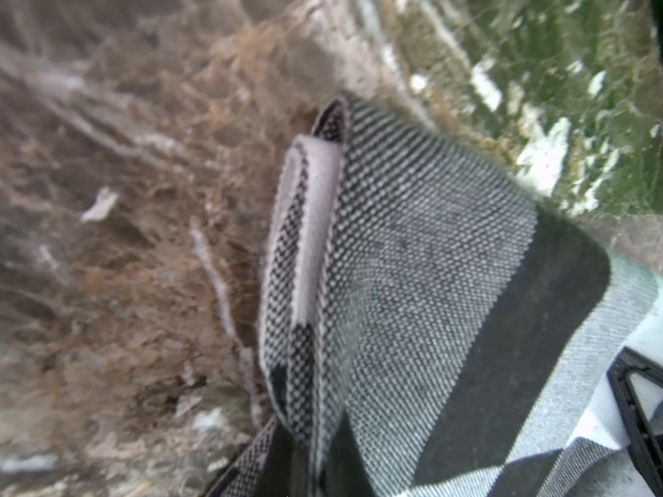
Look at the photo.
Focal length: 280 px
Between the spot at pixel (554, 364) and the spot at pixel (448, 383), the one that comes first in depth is the spot at pixel (448, 383).
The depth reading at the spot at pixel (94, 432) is 7.4 cm.
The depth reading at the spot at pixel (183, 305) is 7.5 cm.
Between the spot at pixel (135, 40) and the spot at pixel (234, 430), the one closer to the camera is the spot at pixel (135, 40).
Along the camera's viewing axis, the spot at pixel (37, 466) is 6.9 cm out.
